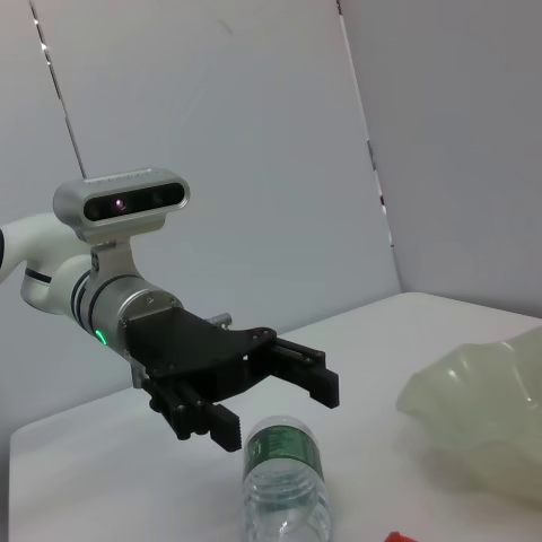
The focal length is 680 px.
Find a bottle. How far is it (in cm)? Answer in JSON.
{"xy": [287, 508], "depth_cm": 45.8}
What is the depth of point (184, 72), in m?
0.909
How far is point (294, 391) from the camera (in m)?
0.743
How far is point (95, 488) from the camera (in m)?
0.644
